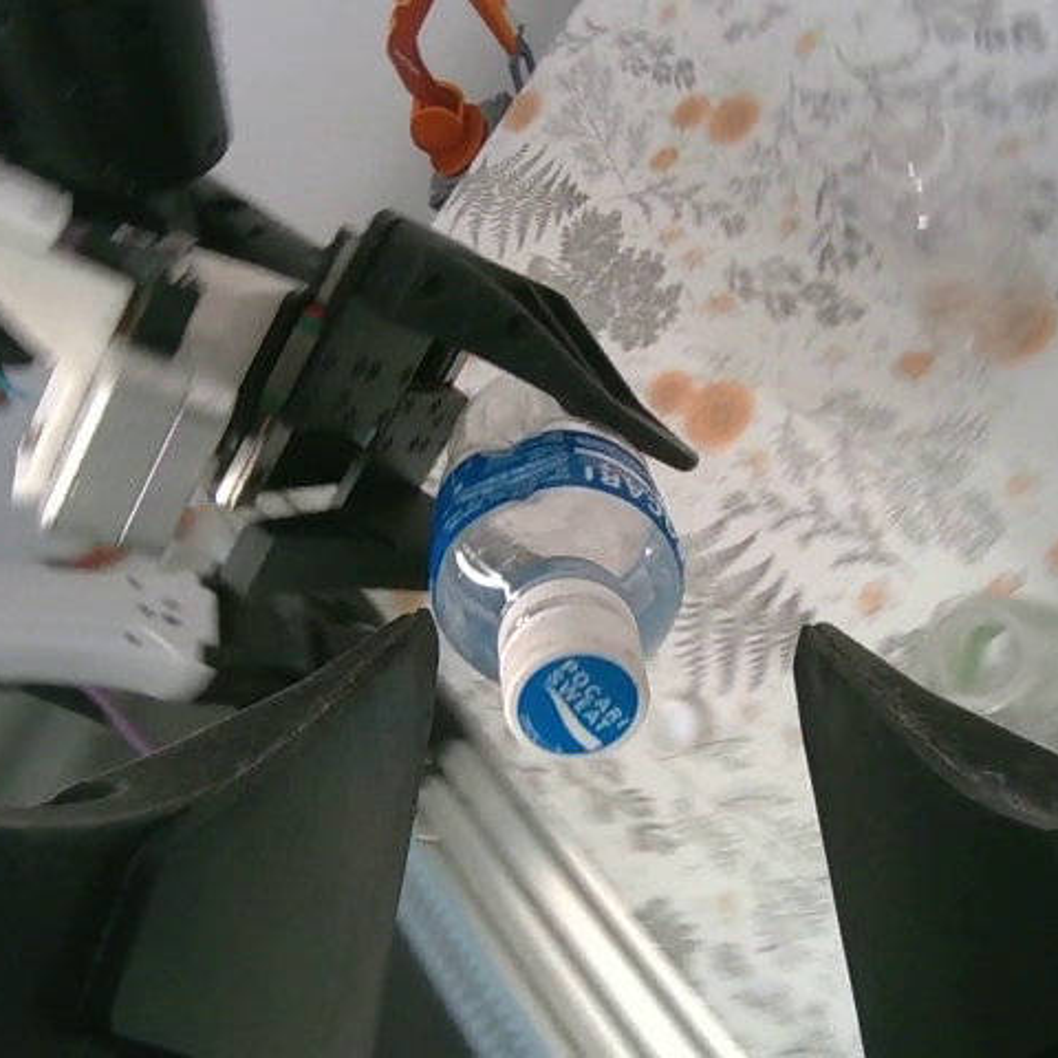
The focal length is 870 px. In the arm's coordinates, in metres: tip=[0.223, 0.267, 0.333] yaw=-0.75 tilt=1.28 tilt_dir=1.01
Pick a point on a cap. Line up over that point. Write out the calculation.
Cap: at (578, 697)
Spot straight below the gripper: (985, 769)
Error right in the picture ≈ -0.020 m
Error up in the picture ≈ -0.006 m, ignoring height (the point only appears above the landing spot because of the viewpoint)
Picture right, in the arm's axes = (cos(yaw), sin(yaw)) = (cos(-0.75), sin(-0.75)) = (0.732, -0.682)
Picture up, in the arm's axes = (-sin(yaw), cos(yaw)) = (0.682, 0.732)
Move = error right × picture right + error up × picture up = -0.020 × (0.732, -0.682) + (-0.006) × (0.682, 0.732) = (-0.019, 0.009) m
New position = tip + move = (0.223, 0.267) + (-0.019, 0.009) = (0.204, 0.276) m
Distance to move = √((-0.019)² + 0.009²) = 0.021 m
Already lined up (within 0.02 m)? 0.021 ≥ 0.02, so no
